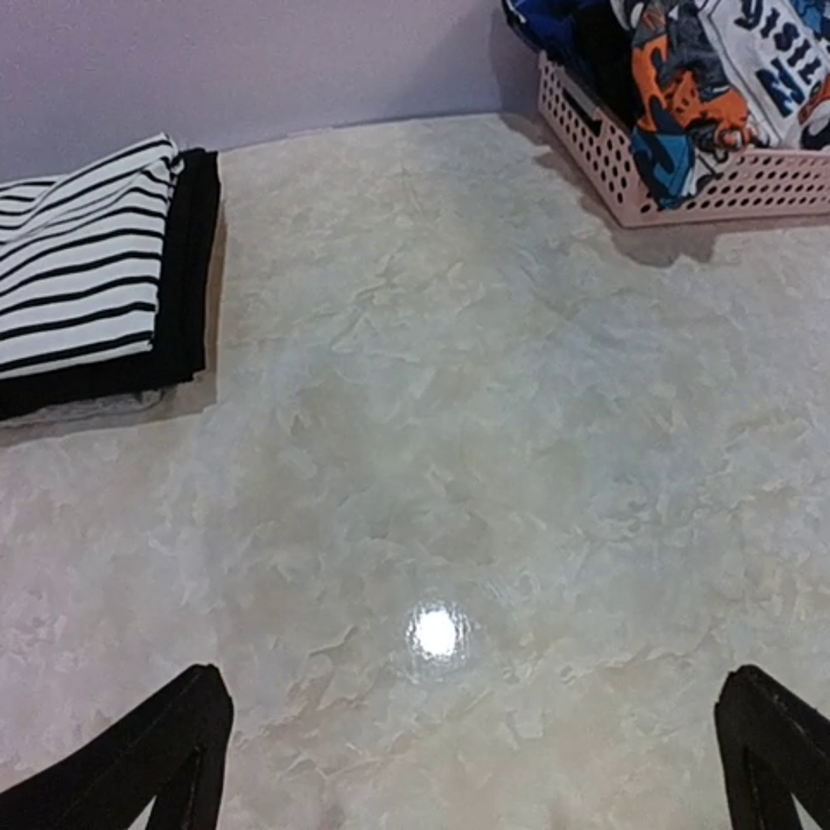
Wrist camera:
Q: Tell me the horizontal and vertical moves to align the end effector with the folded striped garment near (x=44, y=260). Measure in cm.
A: Left by 26.0 centimeters / up by 4.7 centimeters
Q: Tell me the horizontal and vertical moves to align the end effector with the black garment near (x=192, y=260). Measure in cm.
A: Left by 17.9 centimeters / up by 2.9 centimeters
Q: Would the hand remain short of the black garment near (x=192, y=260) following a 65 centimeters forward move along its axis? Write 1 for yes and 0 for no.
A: 0
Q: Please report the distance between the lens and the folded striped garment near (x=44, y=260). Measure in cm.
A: 28.5 centimeters
